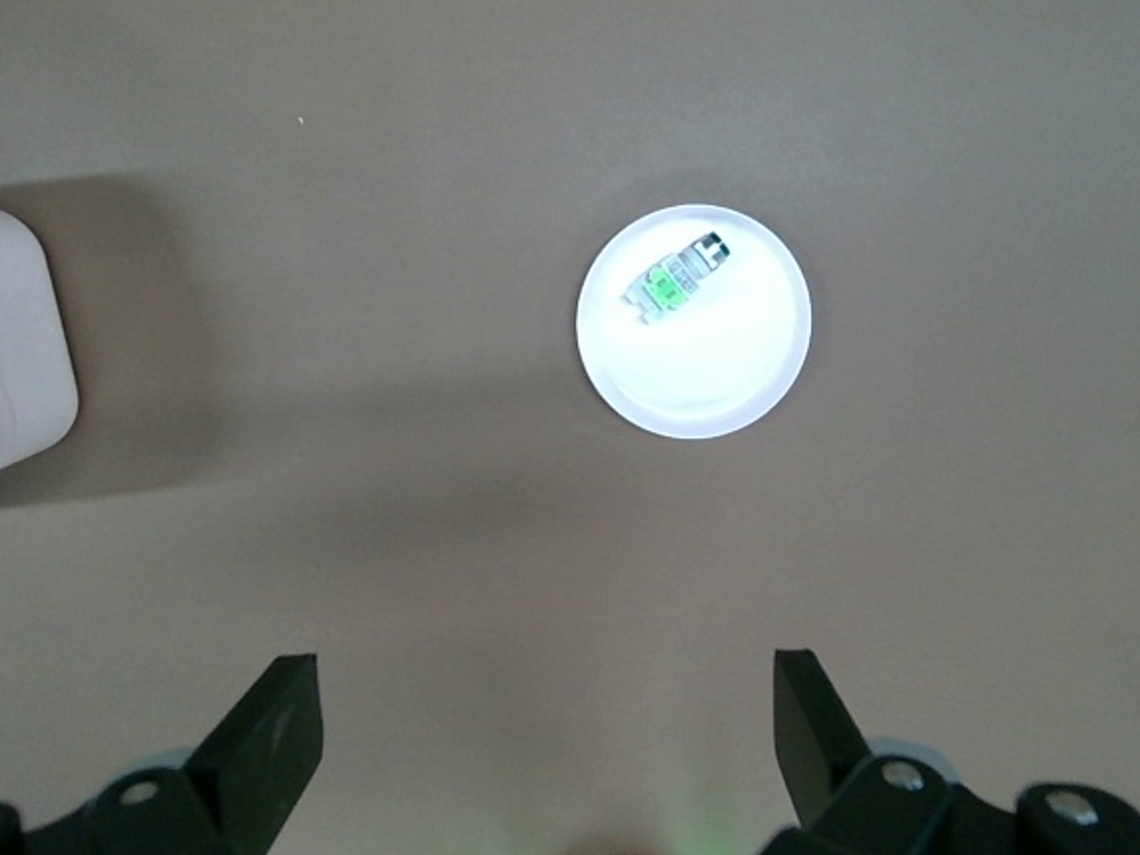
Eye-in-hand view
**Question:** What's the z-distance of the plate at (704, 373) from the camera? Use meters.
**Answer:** 0.628 meters

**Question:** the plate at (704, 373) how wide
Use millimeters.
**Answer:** 186 millimeters

